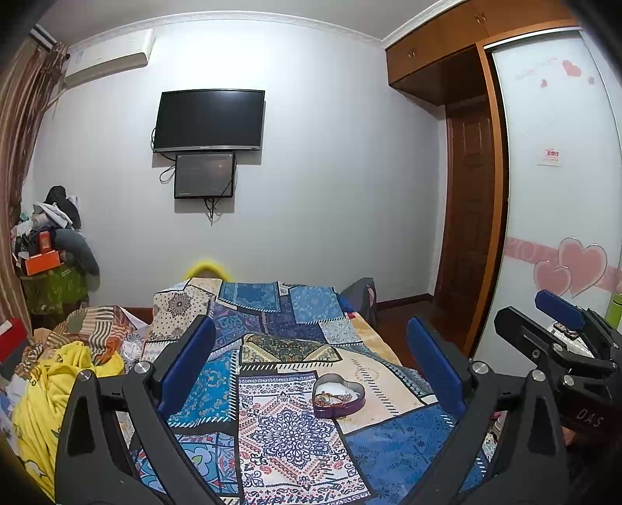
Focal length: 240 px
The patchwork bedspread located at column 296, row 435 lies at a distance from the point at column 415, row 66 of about 85.3 in.
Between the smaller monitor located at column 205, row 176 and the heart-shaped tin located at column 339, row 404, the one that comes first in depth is the heart-shaped tin.
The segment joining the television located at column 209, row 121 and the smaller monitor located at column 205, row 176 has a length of 14.6 in.
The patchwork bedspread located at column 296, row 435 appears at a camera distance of 12.1 in.
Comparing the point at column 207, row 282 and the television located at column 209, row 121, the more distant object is the television located at column 209, row 121.
